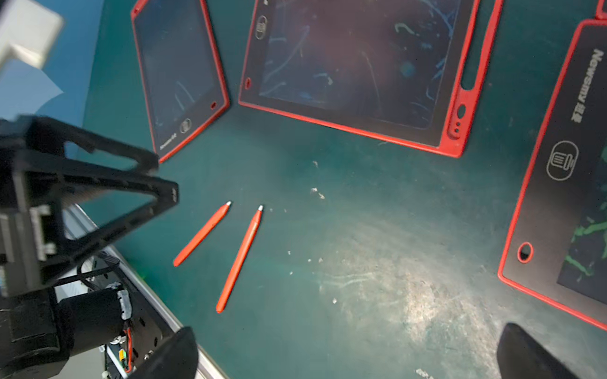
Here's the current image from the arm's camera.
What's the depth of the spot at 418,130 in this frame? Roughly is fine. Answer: Around 21 cm.
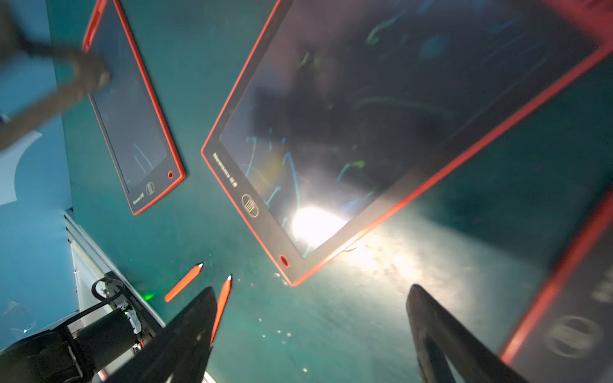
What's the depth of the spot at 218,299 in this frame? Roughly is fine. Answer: Around 23 cm.
